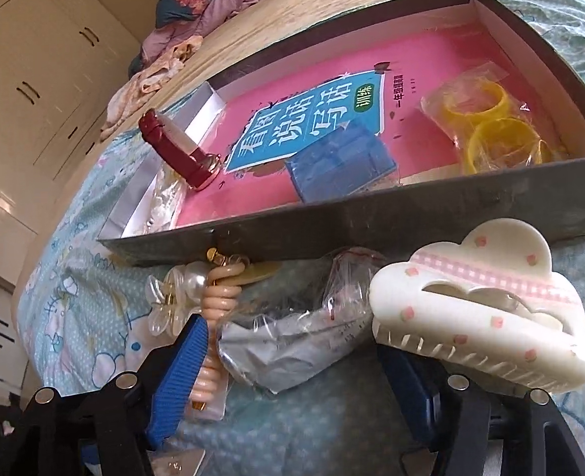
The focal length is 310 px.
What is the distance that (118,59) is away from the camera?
2067 millimetres

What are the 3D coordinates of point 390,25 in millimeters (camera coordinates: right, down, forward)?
(86, -188, 212)

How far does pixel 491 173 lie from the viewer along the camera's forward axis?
0.069 m

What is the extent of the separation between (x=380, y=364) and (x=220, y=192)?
0.155m

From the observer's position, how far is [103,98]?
78.28 inches

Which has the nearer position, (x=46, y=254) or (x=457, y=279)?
(x=457, y=279)

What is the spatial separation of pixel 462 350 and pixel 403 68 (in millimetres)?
194

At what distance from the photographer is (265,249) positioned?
13.7 centimetres

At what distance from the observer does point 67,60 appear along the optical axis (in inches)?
64.15

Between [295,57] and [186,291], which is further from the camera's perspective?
[295,57]

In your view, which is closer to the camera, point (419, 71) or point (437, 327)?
point (437, 327)

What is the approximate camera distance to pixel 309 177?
0.405 ft

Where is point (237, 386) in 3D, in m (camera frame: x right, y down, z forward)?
(-0.025, 0.067, 0.125)

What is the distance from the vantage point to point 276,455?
3.89 inches

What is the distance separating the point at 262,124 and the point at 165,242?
0.131 m

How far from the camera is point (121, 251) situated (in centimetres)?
20.1

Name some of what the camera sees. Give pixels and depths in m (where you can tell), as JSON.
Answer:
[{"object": "dark box", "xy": [394, 220], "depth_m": 0.098}, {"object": "crumpled clear bag", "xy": [294, 344]}, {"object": "red watch strap", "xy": [176, 151], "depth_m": 0.193}]

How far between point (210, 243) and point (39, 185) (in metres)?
2.281
